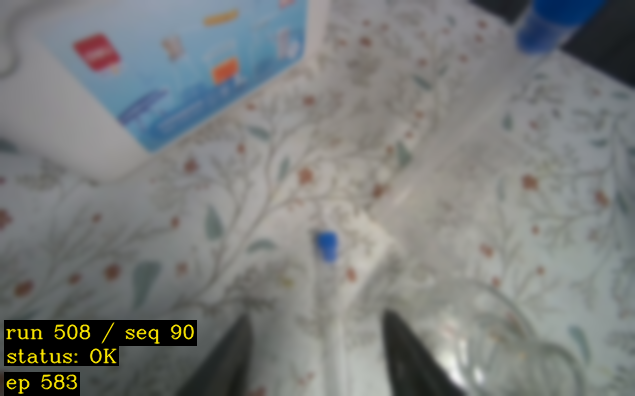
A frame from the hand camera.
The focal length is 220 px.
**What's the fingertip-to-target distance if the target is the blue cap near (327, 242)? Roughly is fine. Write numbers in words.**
nine centimetres

